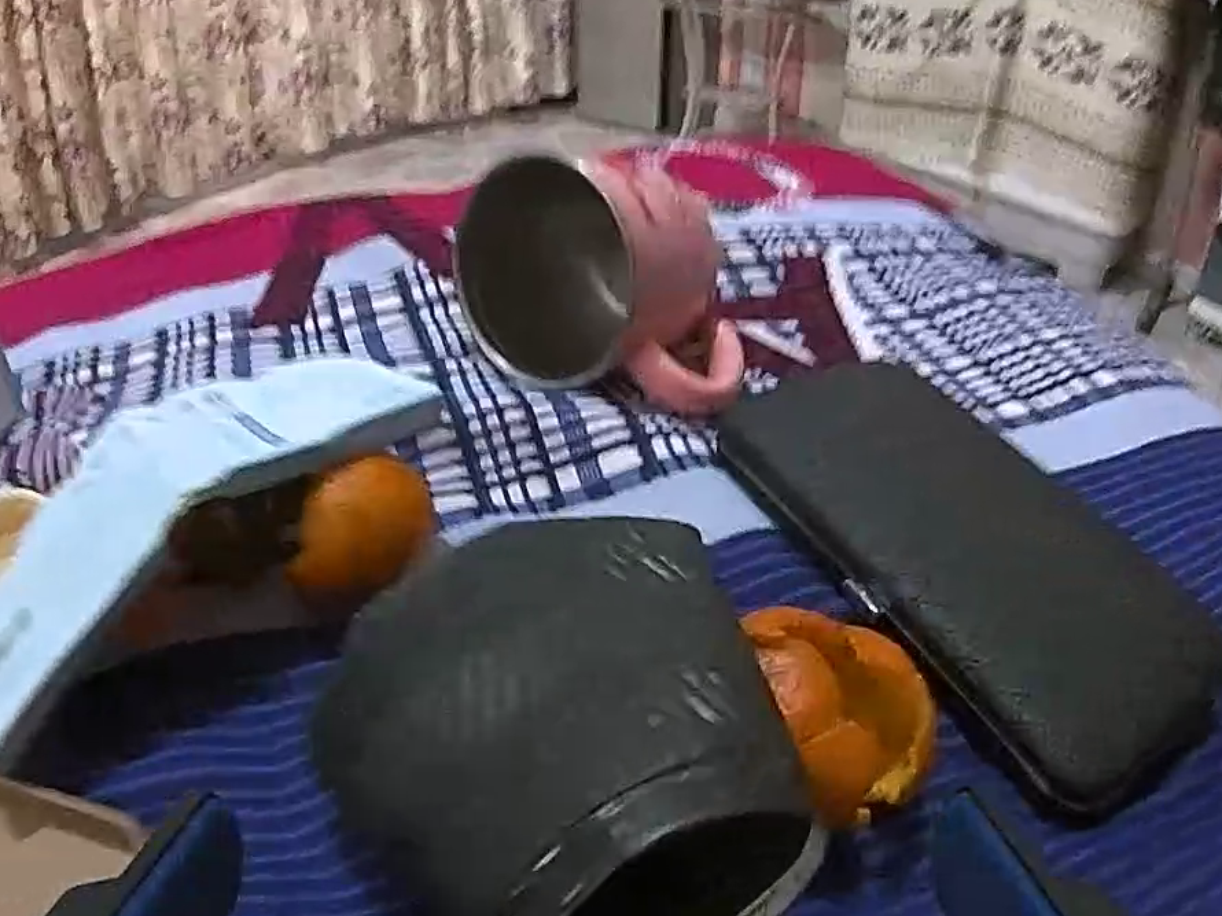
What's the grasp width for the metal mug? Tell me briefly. I'd say 3.5 inches.
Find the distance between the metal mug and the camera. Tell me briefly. It's 10.2 inches away.
